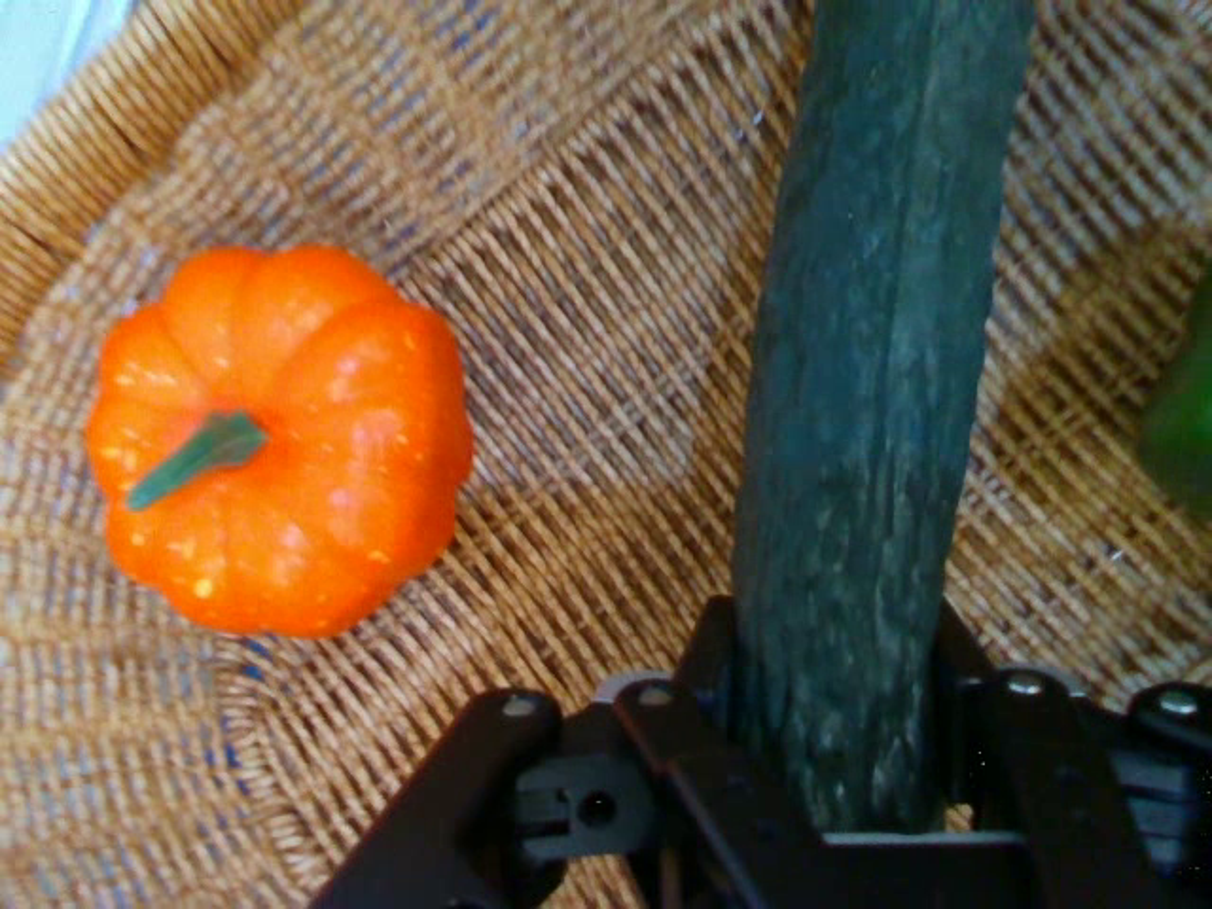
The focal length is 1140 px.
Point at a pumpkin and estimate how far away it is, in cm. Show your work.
Position in the image: (281, 438)
Opposite edges: (86, 442), (470, 442)
Size in the image = 470 - 86 = 384 px
True size: about 7.4 cm
Distance = focal length * true size / size in the image = 1140 * 7.4 / 384 = 22.0 cm
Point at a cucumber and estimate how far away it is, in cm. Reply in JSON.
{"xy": [872, 434], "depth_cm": 14.9}
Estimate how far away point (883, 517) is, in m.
0.149
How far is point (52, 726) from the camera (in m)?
0.249
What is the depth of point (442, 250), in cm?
26.8
